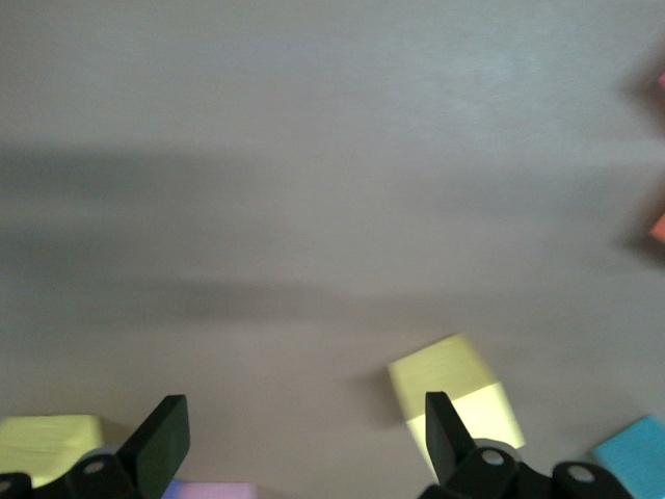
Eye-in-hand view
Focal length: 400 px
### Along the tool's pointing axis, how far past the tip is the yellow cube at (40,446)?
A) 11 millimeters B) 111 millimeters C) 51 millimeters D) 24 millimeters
B

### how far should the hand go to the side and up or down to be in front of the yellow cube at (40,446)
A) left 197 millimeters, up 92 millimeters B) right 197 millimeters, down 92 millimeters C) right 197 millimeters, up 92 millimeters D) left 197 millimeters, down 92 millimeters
D

